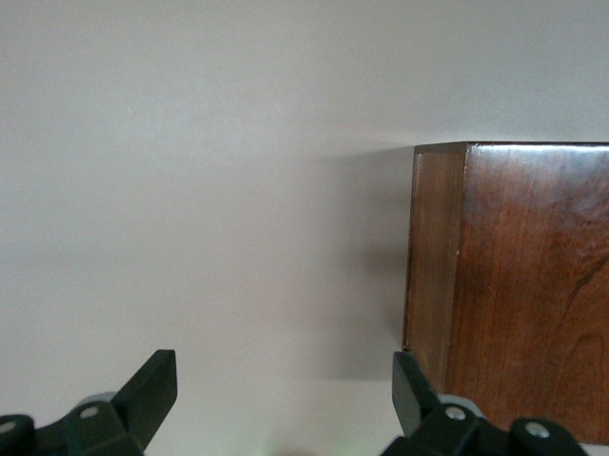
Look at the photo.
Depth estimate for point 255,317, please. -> ~0.642 m
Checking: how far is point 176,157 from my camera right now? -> ~0.591 m
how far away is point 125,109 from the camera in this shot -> ~0.580 m
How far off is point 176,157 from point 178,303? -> ~0.251 m
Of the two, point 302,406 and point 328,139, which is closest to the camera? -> Point 328,139
